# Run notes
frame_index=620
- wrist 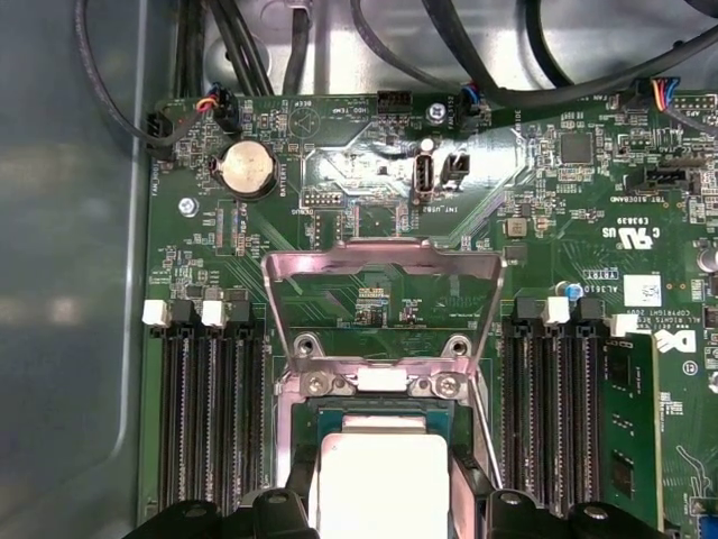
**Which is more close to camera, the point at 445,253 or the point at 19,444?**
point at 19,444

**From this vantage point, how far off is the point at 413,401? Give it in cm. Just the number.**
15.6

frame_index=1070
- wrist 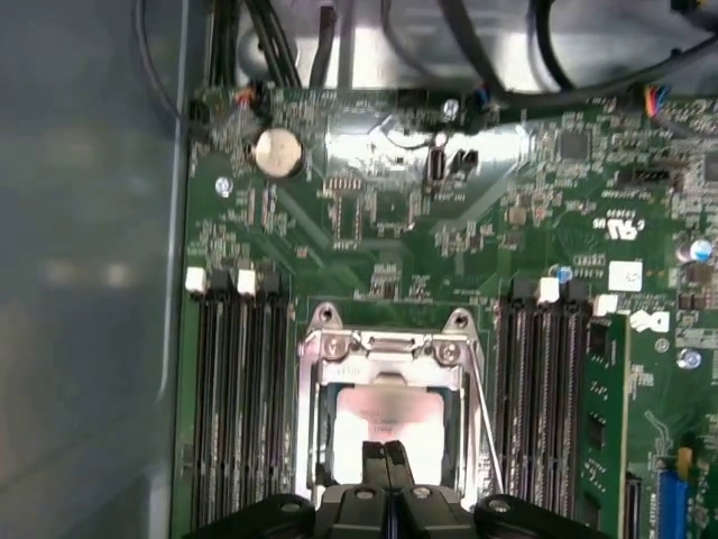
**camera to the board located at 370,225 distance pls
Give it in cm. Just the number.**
18.6

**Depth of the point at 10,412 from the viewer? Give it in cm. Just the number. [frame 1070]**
10.6

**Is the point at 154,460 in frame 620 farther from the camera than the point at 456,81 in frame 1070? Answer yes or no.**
no

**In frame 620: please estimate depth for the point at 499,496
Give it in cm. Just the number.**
10.4

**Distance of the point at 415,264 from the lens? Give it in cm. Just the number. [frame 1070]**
18.5

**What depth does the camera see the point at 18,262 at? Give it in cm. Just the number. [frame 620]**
11.2

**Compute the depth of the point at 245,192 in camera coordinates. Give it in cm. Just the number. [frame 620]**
16.4

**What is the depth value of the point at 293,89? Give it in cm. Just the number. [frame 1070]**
18.9

